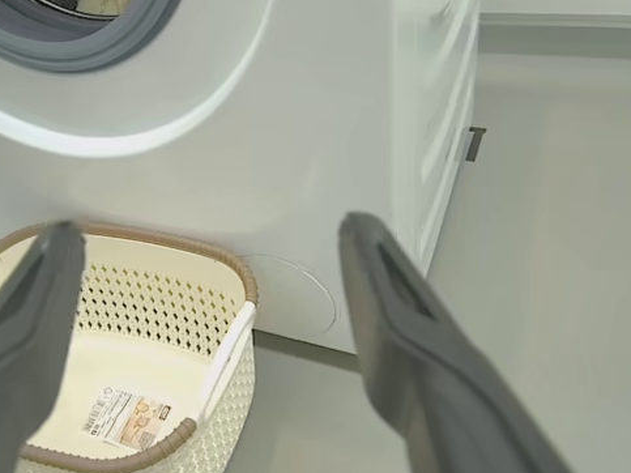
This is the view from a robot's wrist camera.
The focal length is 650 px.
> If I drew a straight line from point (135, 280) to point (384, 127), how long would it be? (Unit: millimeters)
320
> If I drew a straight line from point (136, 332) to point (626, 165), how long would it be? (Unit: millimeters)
618
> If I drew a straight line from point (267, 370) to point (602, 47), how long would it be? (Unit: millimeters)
789
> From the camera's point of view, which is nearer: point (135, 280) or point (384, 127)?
point (384, 127)
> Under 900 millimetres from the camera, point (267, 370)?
Yep.
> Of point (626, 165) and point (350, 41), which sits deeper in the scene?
point (626, 165)
